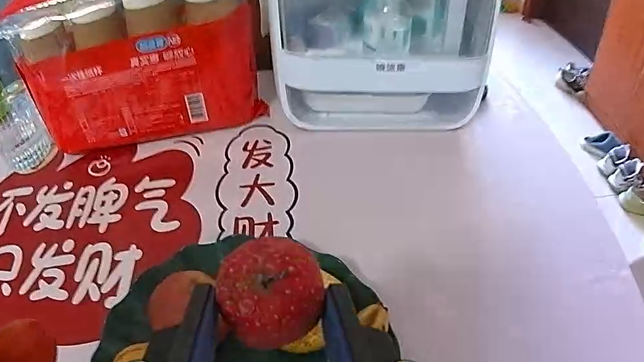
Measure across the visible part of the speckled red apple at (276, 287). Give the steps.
Actual span ≈ 3.4 cm
Opposite edges: (223, 322), (318, 261)
Apparent span = √((318 − 223)² + (322 − 261)²) = 113 px
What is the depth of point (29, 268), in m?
0.381
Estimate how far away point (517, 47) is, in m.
2.018
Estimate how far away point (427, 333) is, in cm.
30.1
